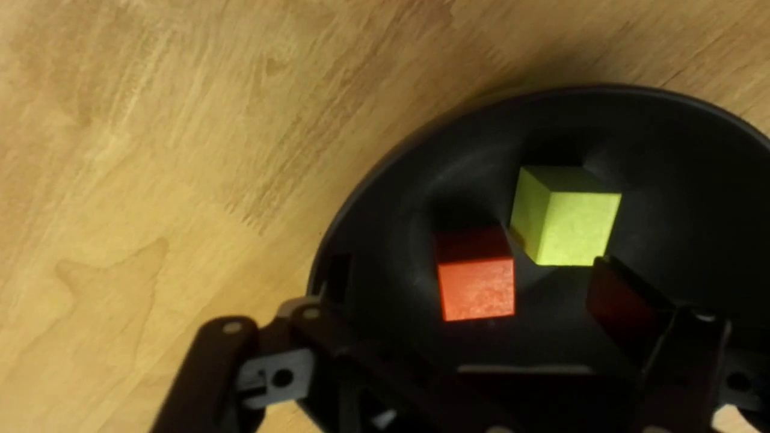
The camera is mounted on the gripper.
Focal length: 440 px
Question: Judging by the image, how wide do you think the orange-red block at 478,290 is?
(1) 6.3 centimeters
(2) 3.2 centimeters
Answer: 2

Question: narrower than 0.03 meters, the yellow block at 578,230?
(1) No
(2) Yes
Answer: 1

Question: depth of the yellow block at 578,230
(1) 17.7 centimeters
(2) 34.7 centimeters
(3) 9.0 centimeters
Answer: 1

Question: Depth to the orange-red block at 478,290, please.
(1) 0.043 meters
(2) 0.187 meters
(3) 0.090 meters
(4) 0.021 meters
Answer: 2

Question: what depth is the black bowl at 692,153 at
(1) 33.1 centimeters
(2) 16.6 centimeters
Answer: 2

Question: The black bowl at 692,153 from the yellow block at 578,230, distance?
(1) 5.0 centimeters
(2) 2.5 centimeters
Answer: 1

